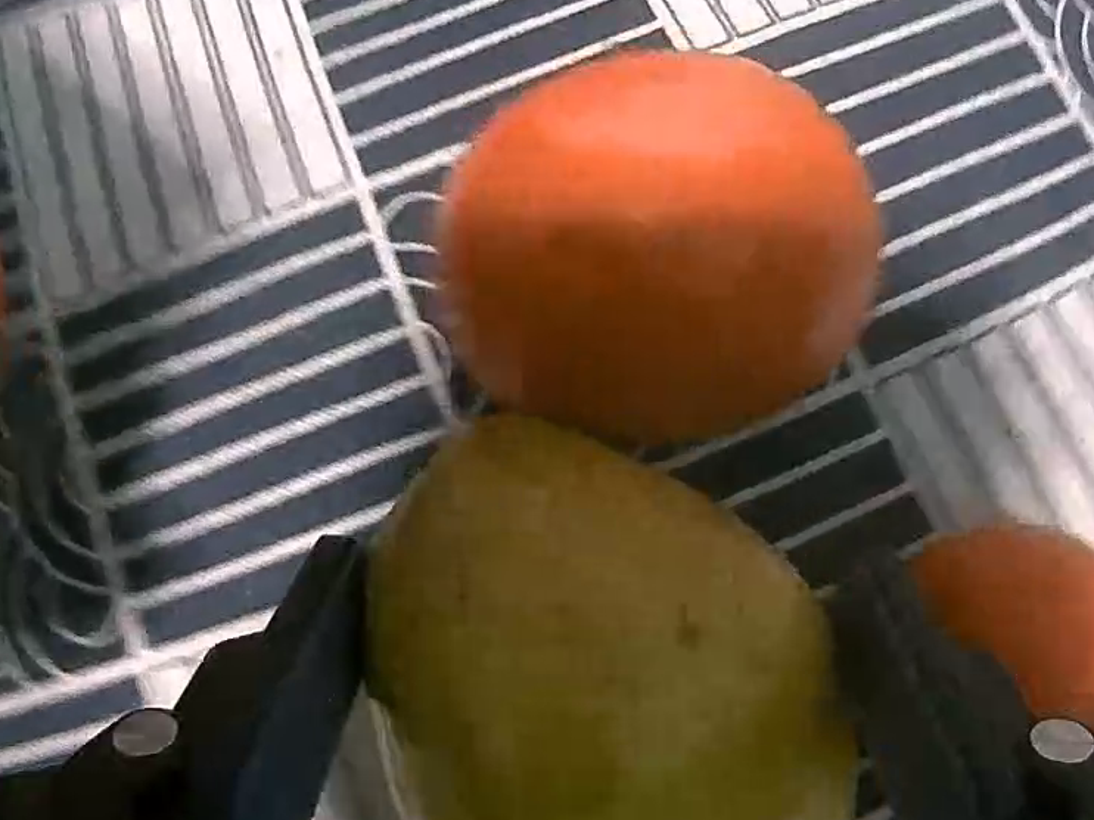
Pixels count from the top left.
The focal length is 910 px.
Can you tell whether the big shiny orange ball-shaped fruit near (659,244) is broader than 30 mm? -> Yes.
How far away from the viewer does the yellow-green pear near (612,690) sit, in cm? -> 9.0
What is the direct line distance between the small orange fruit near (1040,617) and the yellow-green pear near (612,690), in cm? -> 6.6
